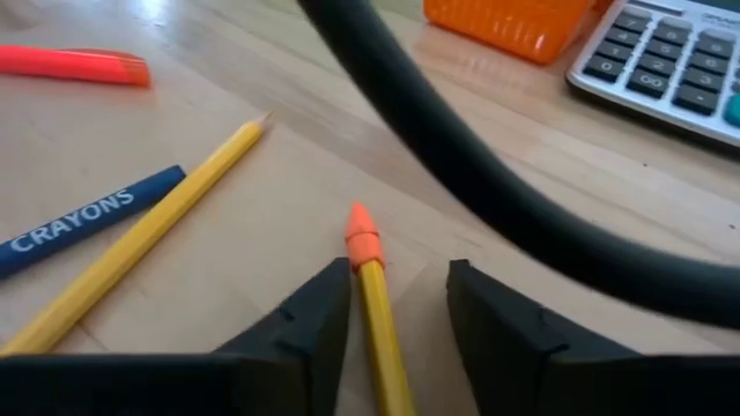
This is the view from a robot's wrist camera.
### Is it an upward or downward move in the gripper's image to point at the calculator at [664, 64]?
Up

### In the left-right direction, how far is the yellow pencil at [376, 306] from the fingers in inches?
Left by 0.3 inches

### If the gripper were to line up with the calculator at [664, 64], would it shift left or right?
Right

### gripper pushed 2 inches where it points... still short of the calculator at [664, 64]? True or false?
True

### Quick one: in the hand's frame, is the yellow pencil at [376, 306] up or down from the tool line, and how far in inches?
Down by 0.2 inches

